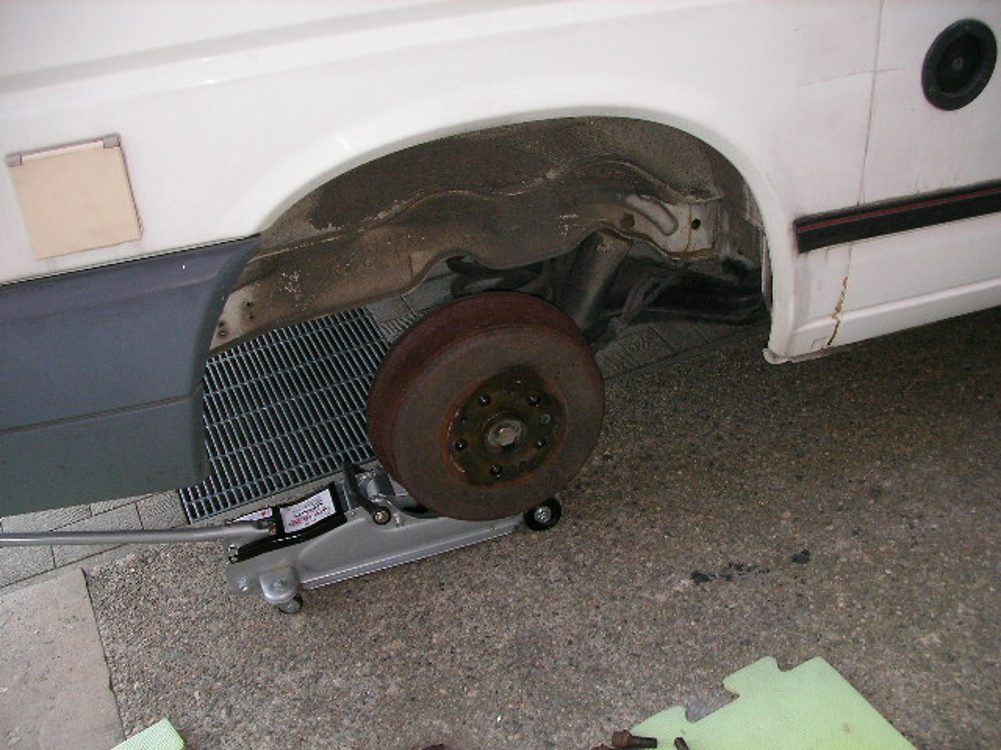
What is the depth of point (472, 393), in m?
1.359
